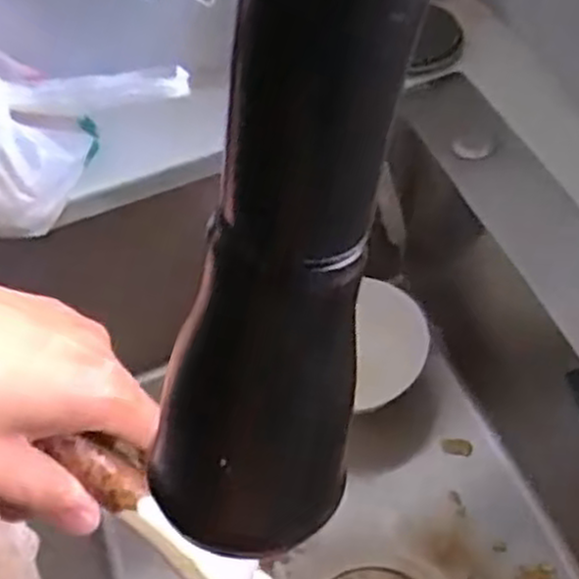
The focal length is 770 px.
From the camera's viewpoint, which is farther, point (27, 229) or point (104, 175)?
point (104, 175)

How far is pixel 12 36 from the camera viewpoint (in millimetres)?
592

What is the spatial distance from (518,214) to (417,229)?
106 millimetres

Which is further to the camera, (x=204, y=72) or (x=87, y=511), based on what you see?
(x=204, y=72)

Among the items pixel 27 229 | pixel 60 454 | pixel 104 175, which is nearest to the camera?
pixel 60 454

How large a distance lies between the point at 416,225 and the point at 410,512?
0.775ft

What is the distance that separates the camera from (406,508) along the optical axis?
0.623 meters

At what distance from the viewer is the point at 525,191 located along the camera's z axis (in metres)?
0.538

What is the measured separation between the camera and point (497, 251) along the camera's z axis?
1.896 feet

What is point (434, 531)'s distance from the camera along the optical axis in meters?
0.590

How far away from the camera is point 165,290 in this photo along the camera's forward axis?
0.518m

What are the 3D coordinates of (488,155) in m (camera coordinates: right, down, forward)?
(0.141, -0.094, 0.534)

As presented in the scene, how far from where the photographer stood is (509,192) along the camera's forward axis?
54.0 cm

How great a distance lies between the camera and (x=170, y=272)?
506 millimetres

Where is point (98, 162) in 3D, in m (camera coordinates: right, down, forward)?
(-0.145, -0.097, 0.623)

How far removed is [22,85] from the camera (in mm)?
550

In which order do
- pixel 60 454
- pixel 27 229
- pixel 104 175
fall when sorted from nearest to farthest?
pixel 60 454 < pixel 27 229 < pixel 104 175

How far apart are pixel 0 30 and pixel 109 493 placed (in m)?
0.402

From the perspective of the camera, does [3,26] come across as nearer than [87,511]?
No

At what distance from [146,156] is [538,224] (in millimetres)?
302

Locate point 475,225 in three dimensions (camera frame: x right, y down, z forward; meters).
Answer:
(0.141, -0.048, 0.570)
